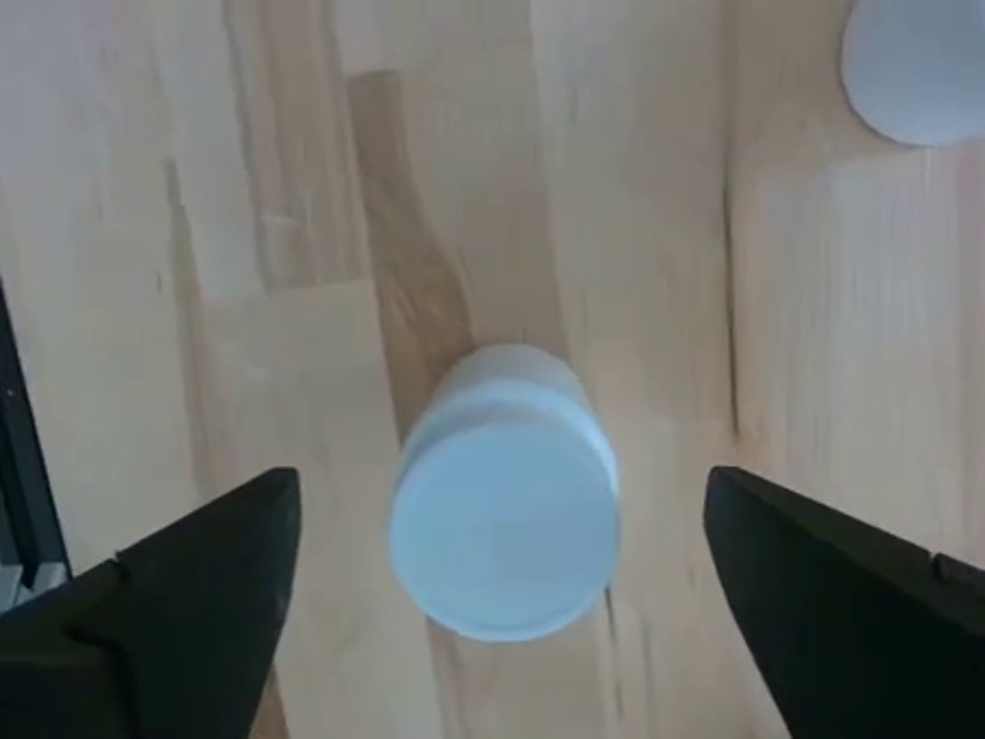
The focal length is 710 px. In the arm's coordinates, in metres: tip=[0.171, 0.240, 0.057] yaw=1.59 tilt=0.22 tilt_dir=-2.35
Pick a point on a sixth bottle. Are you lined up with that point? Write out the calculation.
Sixth bottle: at (504, 522)
Where the gripper would land: (522, 509)
Gap right in the picture: about -0.002 m
Gap up in the picture: about 0.001 m
Picture right, in the arm's axes = (cos(yaw), sin(yaw)) = (cos(1.59), sin(1.59)) = (-0.019, 1.000)
Picture up, in the arm's axes = (-sin(yaw), cos(yaw)) = (-1.000, -0.019)
Move = gap right * picture right + gap up * picture up = -0.002 * (-0.019, 1.000) + 0.001 * (-1.000, -0.019) = (-0.001, -0.002) m
New position = tip + move = (0.171, 0.240) + (-0.001, -0.002) = (0.170, 0.238) m
Length of the move = sqrt((-0.001)^2 + (-0.002)^2) = 0.002 m
Lined up (within 0.02 m)? 0.002 < 0.02, so yes
